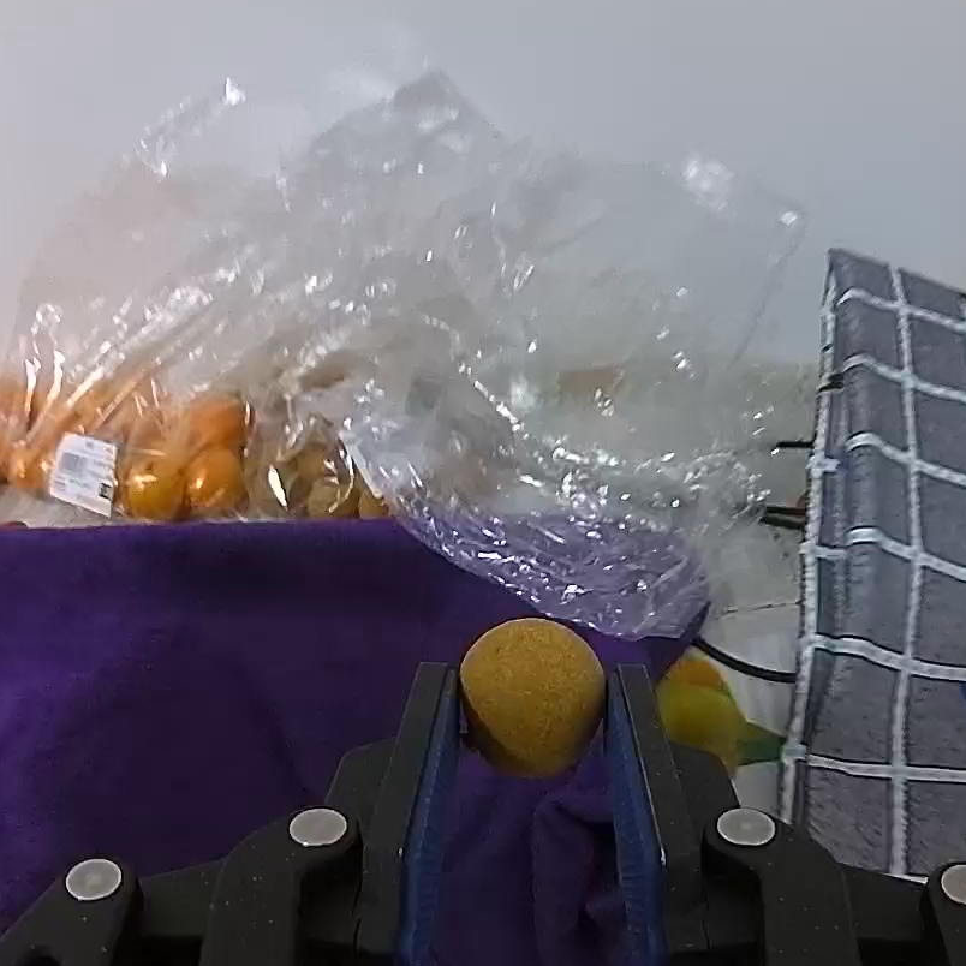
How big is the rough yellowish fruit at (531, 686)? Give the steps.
Physical span ≈ 2.6 cm
Edge pixels: (498, 626), (573, 761)
Span in pixels = √((573 − 498)² + (761 − 626)²) = 154 px
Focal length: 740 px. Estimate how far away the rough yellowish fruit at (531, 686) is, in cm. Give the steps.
Distance = focal length × physical span / span in pixels = 740 × 2.6 / 154 = 12.5 cm
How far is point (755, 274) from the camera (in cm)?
22.4
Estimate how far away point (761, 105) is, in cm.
36.4
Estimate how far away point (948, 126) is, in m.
0.37
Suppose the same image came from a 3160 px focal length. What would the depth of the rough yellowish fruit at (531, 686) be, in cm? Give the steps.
Distance = focal length × physical span / span in pixels = 3160 × 2.6 / 154 = 53.4 cm
